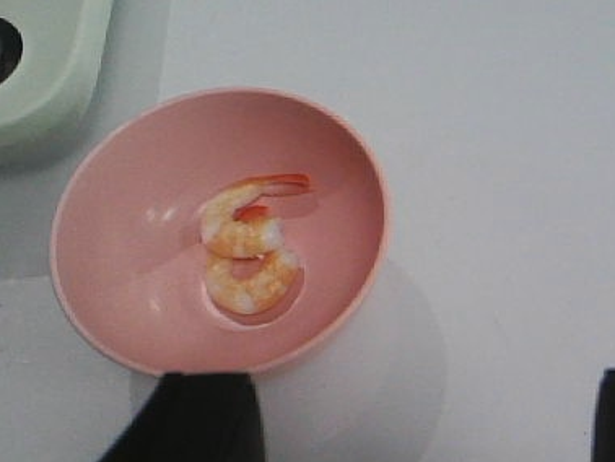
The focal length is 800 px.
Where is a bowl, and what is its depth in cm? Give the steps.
Pixel: (127, 249)
Edges: (52, 233), (387, 227)
Size in pixels = sqrt((387 - 52)^2 + (233 - 227)^2) = 335 px
Physical size ≈ 13.2 cm
Distance = focal length * physical size / size in pixels = 800 * 13.2 / 335 = 31.5 cm
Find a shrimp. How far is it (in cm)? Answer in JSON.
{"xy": [239, 228], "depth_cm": 35.7}
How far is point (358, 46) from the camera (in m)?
0.446
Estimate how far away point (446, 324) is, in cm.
36.2
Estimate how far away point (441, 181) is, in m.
0.399
